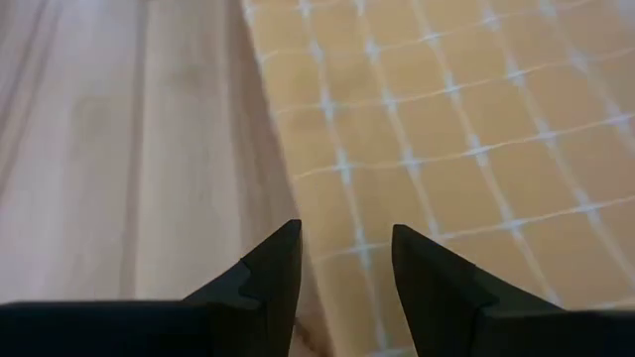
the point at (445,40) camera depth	17 cm
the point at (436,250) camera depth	8 cm
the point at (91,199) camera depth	16 cm
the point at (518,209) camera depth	13 cm
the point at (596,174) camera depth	14 cm
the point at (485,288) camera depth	6 cm
